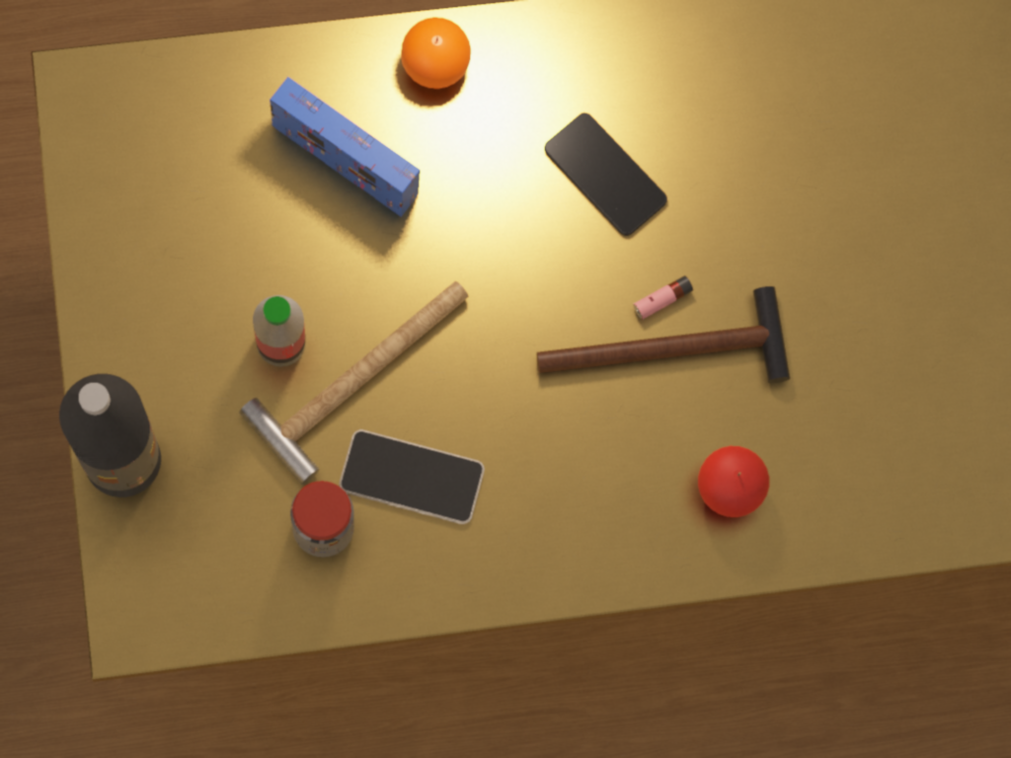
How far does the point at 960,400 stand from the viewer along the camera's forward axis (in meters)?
2.889

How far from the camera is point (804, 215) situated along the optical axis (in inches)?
115.43

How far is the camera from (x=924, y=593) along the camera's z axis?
3.471 meters

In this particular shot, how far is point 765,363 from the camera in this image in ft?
9.416

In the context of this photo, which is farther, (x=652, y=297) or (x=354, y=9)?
(x=354, y=9)

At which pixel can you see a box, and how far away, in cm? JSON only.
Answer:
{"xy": [345, 146], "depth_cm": 282.4}

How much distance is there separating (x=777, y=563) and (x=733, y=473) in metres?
0.131

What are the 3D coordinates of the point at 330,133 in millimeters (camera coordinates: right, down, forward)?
(-200, -280, 2827)

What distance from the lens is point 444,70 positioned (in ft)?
9.457

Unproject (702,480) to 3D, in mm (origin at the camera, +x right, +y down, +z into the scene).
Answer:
(223, 114, 2796)

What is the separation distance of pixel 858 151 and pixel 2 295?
4.151 ft

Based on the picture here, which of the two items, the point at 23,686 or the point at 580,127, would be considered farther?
the point at 23,686

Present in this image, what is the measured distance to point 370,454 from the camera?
9.272 feet

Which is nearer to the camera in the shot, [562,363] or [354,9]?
[562,363]

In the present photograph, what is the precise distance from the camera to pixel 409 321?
2852 mm

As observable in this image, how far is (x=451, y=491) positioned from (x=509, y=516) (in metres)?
0.073

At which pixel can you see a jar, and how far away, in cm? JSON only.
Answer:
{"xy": [322, 518], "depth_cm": 270.0}

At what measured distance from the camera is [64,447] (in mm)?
3452

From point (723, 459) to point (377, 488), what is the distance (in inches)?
15.48
